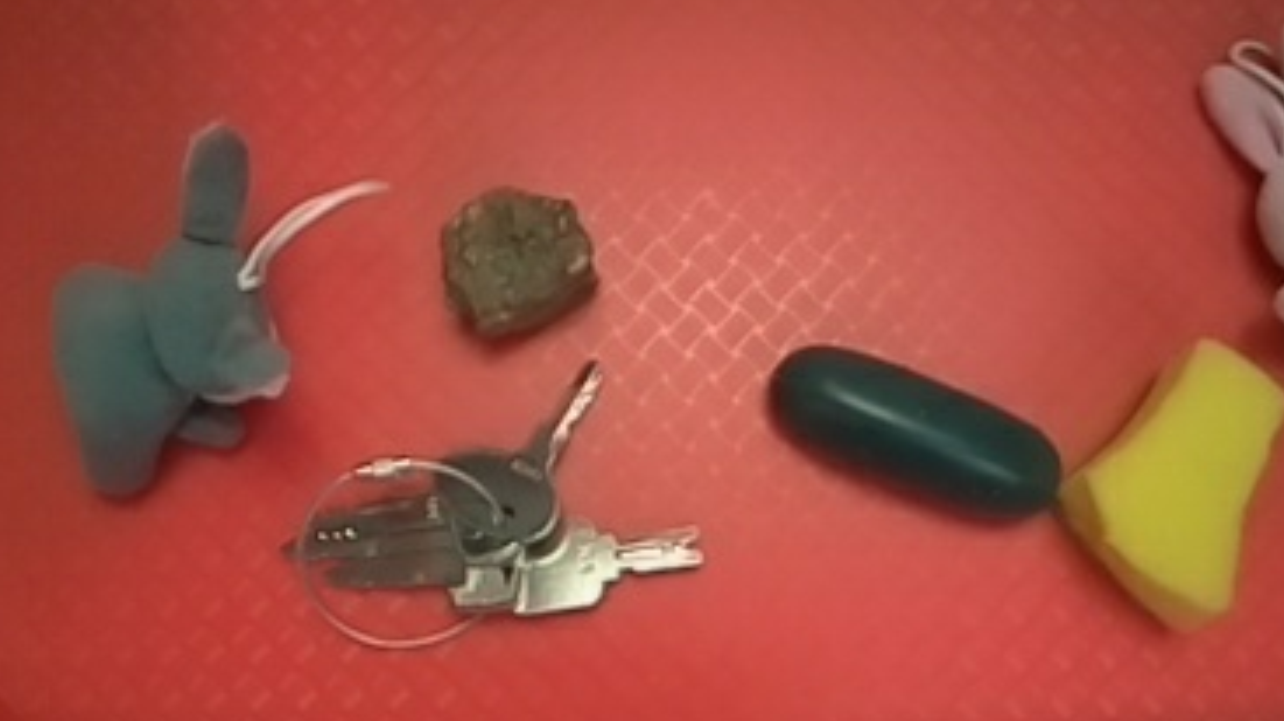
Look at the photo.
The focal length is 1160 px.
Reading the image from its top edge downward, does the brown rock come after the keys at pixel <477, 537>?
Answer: no
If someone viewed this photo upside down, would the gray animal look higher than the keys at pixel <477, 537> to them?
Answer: no
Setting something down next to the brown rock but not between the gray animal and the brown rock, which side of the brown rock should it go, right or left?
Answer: right
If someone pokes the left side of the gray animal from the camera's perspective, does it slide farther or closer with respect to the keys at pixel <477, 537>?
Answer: closer
